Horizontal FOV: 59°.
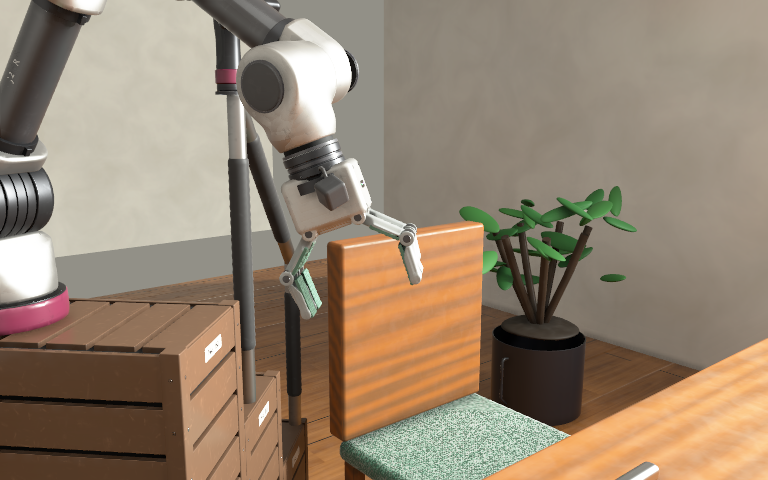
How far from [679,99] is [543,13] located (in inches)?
34.92

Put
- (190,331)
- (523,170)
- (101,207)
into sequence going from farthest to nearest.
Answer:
(101,207), (523,170), (190,331)

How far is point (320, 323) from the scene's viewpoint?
12.328 ft

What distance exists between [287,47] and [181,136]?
18.053 feet

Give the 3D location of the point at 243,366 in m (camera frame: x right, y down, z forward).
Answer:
(-0.265, 0.239, 1.281)

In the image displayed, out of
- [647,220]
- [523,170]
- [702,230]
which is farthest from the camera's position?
[523,170]

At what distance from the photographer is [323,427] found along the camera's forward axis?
254.7cm

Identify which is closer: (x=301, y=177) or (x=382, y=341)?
(x=301, y=177)

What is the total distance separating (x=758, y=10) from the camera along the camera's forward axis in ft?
8.905

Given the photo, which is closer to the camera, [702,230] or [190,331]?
[190,331]

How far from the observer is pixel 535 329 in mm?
2575

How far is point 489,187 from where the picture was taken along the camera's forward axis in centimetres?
394.7

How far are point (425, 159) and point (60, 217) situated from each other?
9.906 ft

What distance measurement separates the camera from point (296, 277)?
2.452ft

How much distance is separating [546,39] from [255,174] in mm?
2596

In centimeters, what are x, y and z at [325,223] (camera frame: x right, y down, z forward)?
(-6.2, -1.7, 71.4)

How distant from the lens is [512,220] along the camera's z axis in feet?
12.607

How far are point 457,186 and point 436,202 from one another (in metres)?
0.219

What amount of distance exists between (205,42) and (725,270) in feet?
15.132

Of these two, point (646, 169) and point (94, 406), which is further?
point (646, 169)

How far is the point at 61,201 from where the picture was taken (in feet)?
17.551

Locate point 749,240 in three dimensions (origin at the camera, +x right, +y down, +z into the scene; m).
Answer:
(1.535, 0.002, 2.850)

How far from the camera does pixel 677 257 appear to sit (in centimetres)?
310.7
